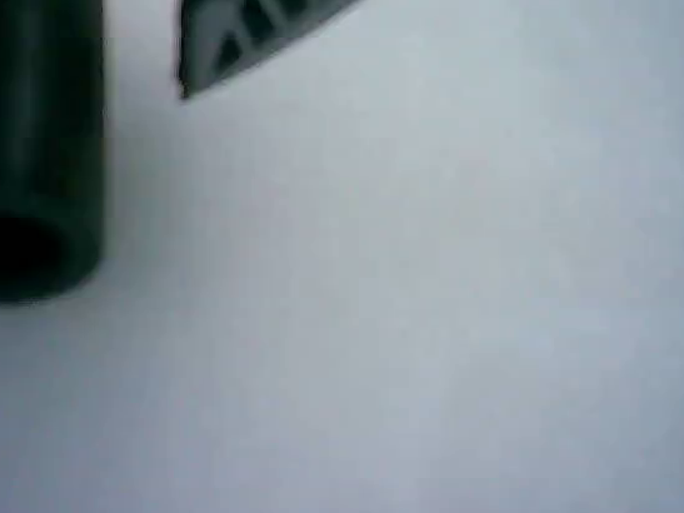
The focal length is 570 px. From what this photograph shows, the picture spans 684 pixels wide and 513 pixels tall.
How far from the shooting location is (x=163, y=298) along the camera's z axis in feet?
0.498

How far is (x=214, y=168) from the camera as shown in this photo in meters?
0.141

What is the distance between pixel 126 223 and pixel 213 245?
2.2 cm

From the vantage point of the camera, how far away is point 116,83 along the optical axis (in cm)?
12.8

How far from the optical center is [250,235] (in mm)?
151

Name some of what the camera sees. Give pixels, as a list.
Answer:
- dark sleeve (8, 147)

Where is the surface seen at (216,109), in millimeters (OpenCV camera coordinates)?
(-30, -36, 136)

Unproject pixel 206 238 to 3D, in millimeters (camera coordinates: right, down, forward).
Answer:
(-36, -5, 148)

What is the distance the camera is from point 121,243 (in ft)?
0.470

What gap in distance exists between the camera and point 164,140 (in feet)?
0.445

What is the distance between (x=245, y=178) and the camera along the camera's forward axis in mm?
144

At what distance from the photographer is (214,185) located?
0.469ft
